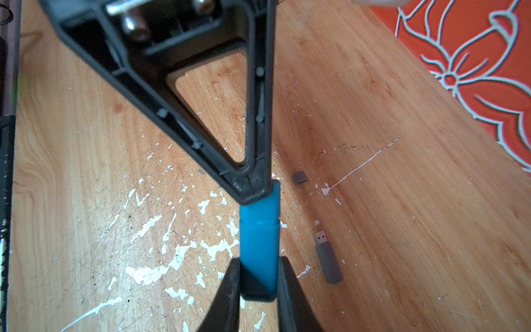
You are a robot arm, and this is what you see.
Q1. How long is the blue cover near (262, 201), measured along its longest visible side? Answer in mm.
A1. Judging from the image, the blue cover near (262, 201) is about 47 millimetres long.

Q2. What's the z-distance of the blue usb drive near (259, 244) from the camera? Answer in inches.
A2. Seen from the camera, the blue usb drive near (259, 244) lies at a depth of 3.5 inches.

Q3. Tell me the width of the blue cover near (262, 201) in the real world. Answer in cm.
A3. The blue cover near (262, 201) has a width of 1.9 centimetres.

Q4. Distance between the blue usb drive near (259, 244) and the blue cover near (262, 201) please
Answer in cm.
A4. The 3D distance between the blue usb drive near (259, 244) and the blue cover near (262, 201) comes to 2.0 centimetres.

